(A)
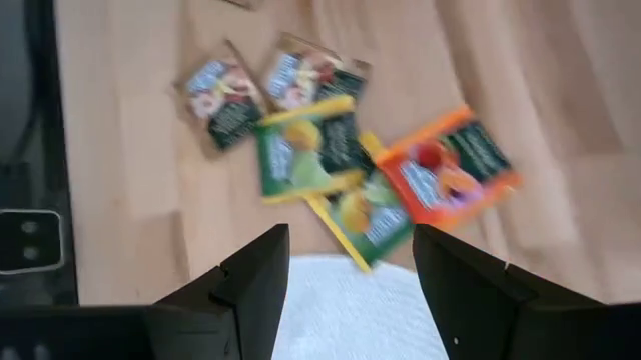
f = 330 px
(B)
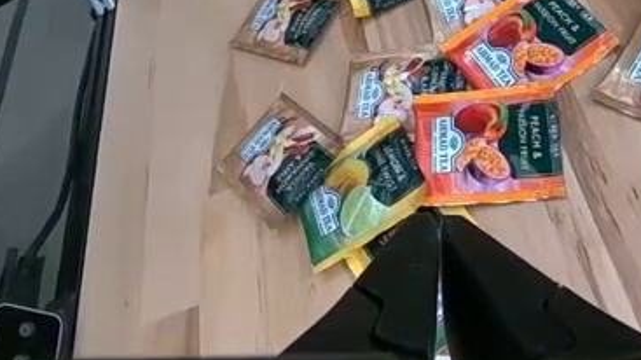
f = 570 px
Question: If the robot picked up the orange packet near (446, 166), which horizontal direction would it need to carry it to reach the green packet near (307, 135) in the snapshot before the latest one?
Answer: Left

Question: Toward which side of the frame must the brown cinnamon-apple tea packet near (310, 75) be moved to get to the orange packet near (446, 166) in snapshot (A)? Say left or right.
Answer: Right

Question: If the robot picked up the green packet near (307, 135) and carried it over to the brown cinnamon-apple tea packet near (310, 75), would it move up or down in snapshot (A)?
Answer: Up

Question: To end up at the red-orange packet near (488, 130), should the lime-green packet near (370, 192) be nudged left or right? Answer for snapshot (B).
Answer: Right

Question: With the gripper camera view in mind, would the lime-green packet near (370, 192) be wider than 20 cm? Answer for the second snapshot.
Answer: No

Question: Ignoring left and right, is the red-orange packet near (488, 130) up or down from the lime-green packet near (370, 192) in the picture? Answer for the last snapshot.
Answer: Up

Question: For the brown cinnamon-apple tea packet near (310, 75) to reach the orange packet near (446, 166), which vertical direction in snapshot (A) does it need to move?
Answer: Down

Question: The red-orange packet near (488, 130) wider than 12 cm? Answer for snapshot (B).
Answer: No

